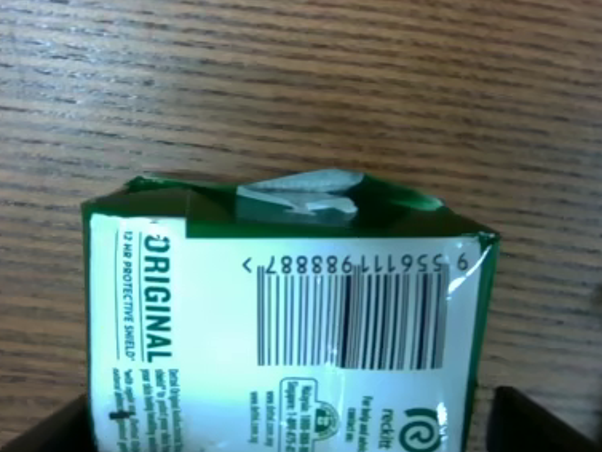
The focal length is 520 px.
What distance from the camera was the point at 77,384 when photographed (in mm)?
100

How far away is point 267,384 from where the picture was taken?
0.066 metres

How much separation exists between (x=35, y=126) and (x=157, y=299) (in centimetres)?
4.6

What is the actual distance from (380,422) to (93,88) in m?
0.070

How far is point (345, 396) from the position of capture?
6.7 centimetres

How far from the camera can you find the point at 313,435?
68mm

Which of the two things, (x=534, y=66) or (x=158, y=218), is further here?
(x=534, y=66)

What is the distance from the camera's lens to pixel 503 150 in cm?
9.3

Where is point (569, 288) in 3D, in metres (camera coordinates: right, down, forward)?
(0.052, 0.012, 0.099)

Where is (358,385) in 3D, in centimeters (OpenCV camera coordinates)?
(0.7, 2.0, 6.6)

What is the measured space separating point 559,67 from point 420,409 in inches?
2.53

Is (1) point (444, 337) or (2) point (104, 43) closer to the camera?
(1) point (444, 337)

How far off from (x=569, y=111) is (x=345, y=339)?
0.061 metres

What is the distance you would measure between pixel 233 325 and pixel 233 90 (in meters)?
0.044

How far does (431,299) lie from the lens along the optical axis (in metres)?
0.063

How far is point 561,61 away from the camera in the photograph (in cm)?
9.0

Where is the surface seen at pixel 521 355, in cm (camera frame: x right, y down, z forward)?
(4.4, 2.6, 10.2)

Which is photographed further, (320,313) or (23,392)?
(23,392)

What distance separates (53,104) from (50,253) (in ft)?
0.087

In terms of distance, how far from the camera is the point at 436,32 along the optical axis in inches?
3.48

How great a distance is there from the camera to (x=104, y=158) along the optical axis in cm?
9.1
